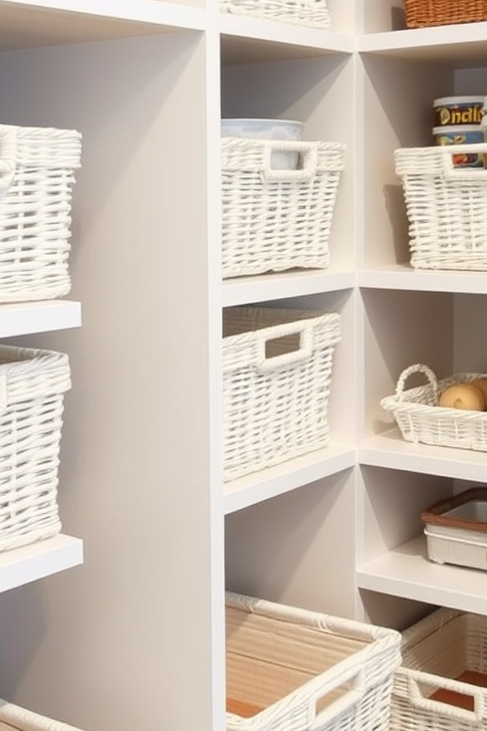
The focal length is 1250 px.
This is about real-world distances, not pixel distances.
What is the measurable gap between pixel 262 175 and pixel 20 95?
36 centimetres

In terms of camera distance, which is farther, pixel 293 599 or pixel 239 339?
pixel 293 599

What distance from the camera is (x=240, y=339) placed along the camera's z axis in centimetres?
171

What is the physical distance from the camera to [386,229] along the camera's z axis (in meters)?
2.10

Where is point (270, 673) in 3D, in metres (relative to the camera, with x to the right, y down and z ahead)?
(0.04, 0.50, 2.04)

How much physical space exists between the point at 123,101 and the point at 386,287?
22.1 inches

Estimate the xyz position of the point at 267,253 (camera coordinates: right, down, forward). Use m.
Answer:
(0.03, -0.16, 1.79)

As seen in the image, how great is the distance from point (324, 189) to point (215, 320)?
410mm

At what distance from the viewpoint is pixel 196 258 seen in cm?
158

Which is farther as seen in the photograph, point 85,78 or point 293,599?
point 293,599

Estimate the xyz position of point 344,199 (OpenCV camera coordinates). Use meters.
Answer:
(0.16, -0.27, 2.00)

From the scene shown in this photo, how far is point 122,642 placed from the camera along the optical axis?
67.7 inches

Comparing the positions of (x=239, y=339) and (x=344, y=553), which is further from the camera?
(x=344, y=553)

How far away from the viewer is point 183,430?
1626 millimetres

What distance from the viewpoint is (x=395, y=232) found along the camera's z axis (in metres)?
2.14

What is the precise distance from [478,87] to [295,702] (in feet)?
3.99

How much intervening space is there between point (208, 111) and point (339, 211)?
50cm

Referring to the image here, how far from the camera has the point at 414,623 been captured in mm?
2241

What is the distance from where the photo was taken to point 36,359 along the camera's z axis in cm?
150

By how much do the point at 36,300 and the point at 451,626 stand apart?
1184mm

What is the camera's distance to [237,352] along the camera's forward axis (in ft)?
5.59
